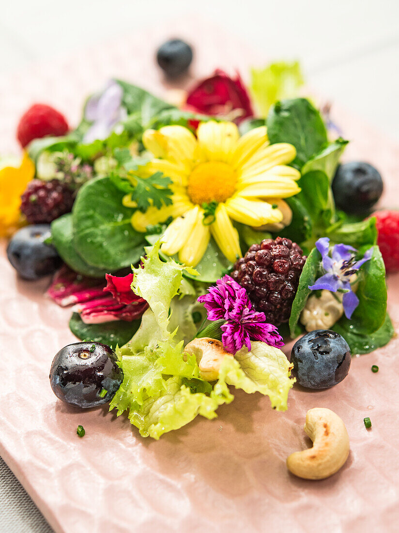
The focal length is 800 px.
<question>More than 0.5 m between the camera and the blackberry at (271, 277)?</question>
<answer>No</answer>
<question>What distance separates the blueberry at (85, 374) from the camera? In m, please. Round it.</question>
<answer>Approximately 0.20 m</answer>
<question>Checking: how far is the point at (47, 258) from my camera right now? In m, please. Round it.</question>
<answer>Approximately 0.24 m</answer>
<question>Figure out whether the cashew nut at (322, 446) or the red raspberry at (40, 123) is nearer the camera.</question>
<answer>The cashew nut</answer>
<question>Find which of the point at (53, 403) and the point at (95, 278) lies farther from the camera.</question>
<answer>The point at (95, 278)</answer>
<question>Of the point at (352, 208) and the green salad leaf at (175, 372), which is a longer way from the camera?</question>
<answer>The point at (352, 208)</answer>
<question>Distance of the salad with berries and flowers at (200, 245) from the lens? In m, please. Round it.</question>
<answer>Approximately 0.22 m</answer>
